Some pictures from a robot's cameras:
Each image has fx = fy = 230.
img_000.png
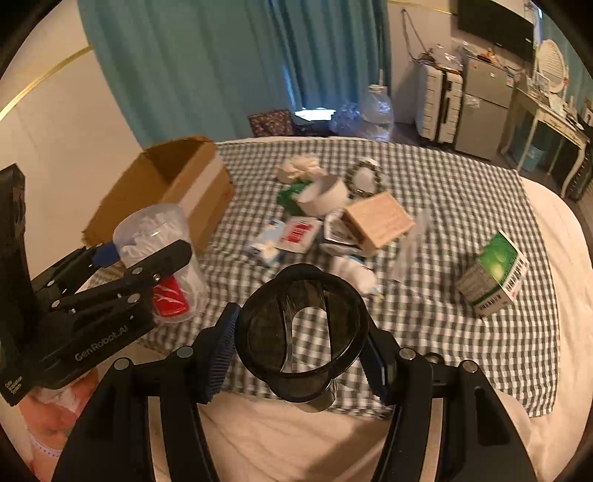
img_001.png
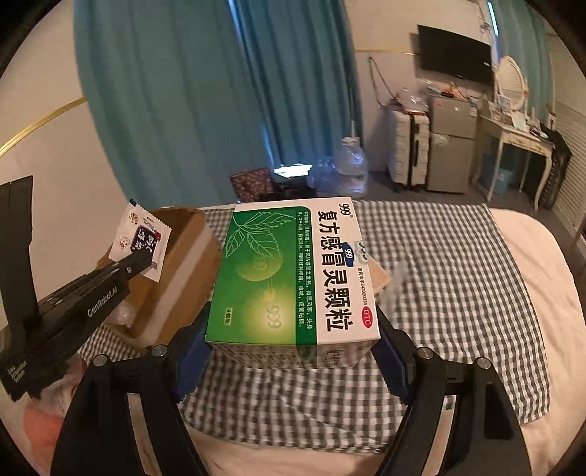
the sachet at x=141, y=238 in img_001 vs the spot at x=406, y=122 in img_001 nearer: sachet at x=141, y=238 in img_001
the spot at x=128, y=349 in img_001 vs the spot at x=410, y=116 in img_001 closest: spot at x=128, y=349 in img_001
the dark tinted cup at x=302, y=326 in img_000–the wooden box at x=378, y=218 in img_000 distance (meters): 0.178
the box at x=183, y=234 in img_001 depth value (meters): 0.346
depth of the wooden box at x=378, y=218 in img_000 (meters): 0.300
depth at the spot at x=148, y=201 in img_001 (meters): 0.858
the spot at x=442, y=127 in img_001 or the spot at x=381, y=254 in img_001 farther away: spot at x=442, y=127 in img_001
